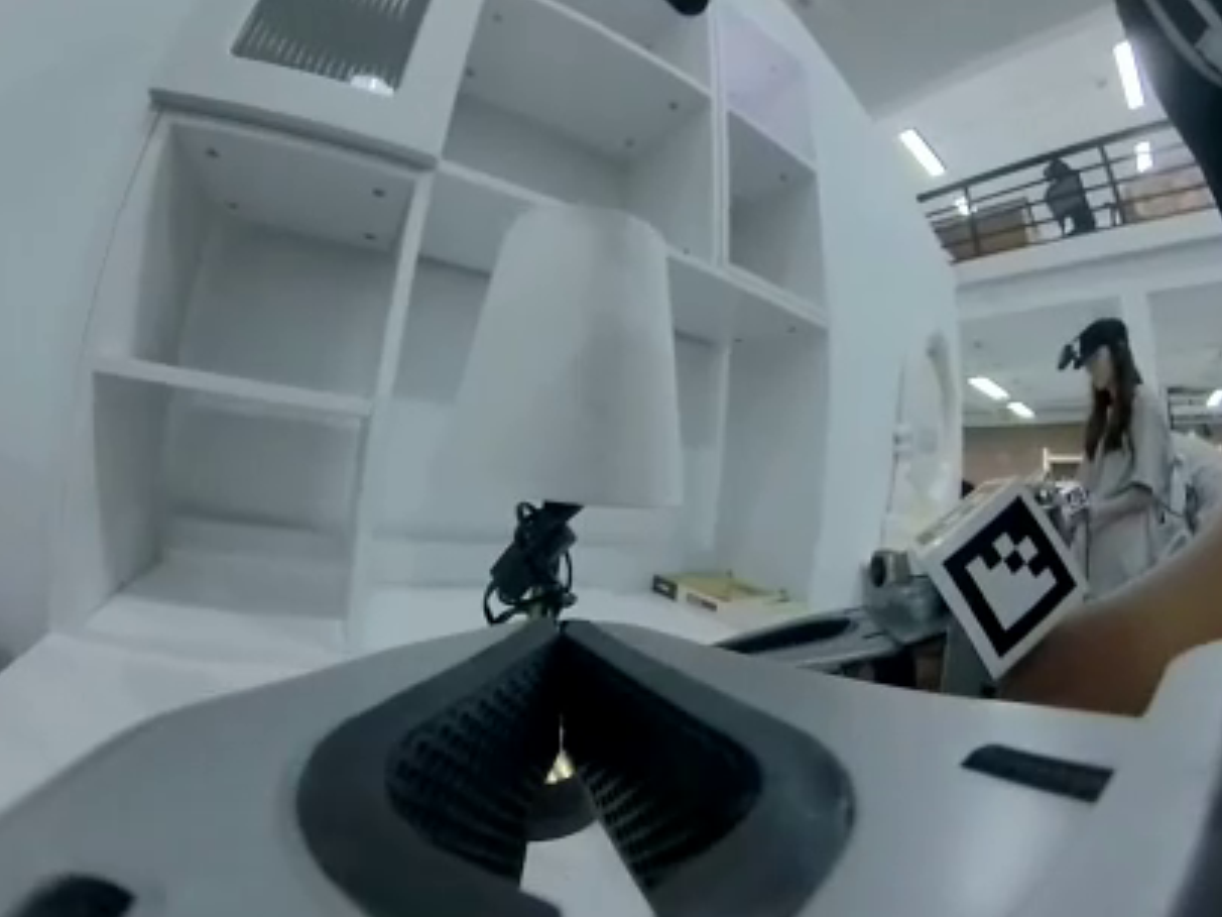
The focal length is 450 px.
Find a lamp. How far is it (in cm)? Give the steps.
Position in the image: (582, 397)
Edges: (458, 417), (676, 402)
Apparent span = √((676 − 458)² + (417 − 402)²) = 219 px
Actual span ≈ 12.1 cm
Depth = focal length × actual span ÷ apparent span = 450 × 12.1 ÷ 219 = 24.9 cm
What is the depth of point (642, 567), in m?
0.804
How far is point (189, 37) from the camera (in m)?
0.305
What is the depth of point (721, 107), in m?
0.643
